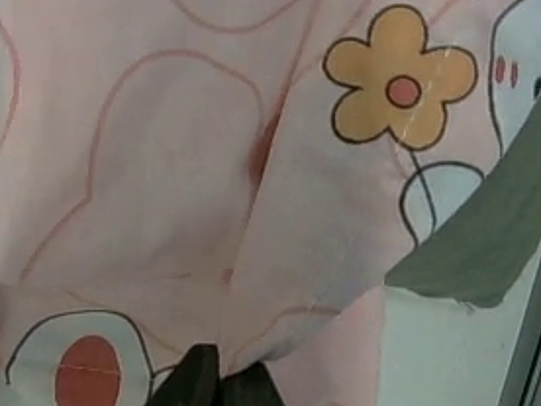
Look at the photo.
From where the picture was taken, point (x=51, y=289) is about 0.20 m away.
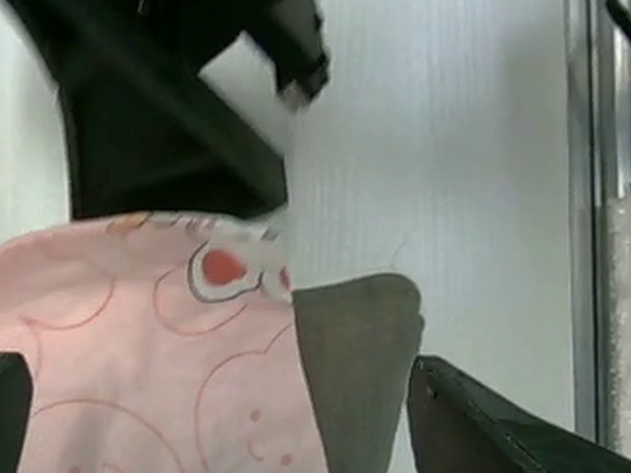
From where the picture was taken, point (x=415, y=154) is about 0.37 m away.
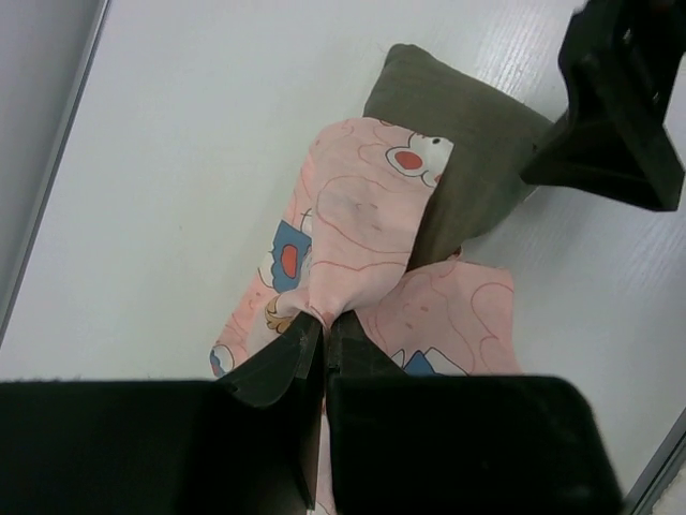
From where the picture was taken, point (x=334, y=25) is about 0.40 m away.
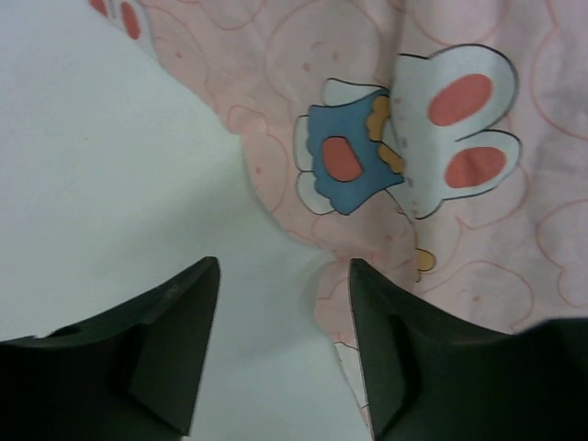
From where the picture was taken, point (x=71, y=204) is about 0.26 m away.
